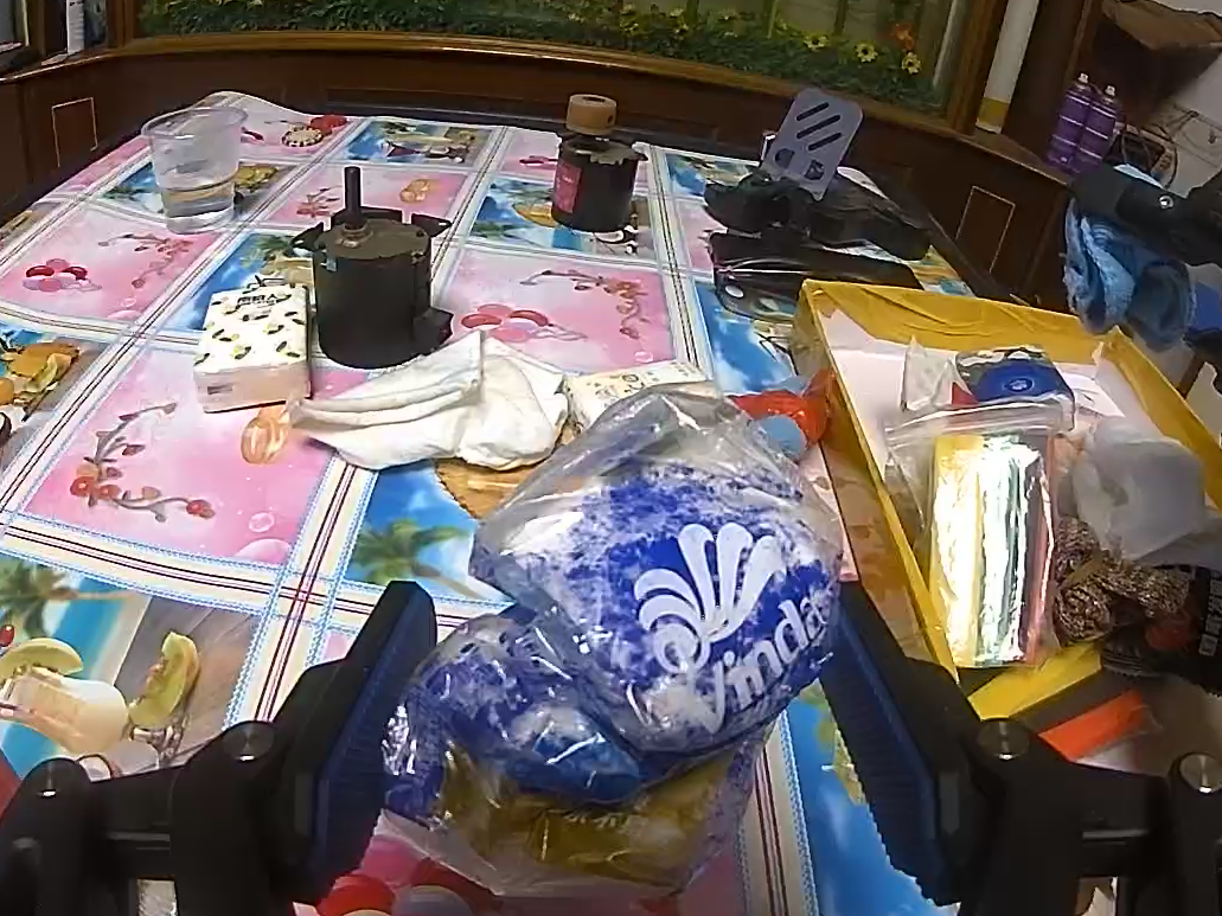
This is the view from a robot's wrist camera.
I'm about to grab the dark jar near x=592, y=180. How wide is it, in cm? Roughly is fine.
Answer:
6 cm
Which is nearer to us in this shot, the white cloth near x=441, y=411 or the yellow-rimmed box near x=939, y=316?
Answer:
the white cloth
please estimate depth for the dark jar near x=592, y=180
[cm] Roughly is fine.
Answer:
49 cm
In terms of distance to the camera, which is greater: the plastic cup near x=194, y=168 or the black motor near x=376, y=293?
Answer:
the plastic cup
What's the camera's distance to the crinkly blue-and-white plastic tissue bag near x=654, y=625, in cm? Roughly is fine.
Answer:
9 cm
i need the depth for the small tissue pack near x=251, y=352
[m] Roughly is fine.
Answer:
0.29 m
